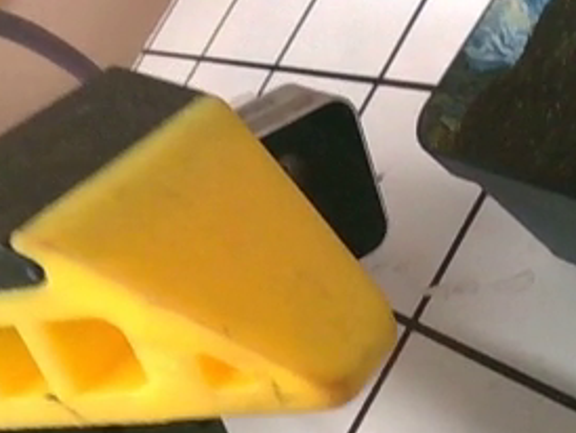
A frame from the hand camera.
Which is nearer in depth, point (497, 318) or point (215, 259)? Point (215, 259).
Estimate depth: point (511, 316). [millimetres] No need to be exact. Around 290 millimetres.
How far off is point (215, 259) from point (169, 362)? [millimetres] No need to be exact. Around 12 millimetres.
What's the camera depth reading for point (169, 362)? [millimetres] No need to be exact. Around 87 millimetres.
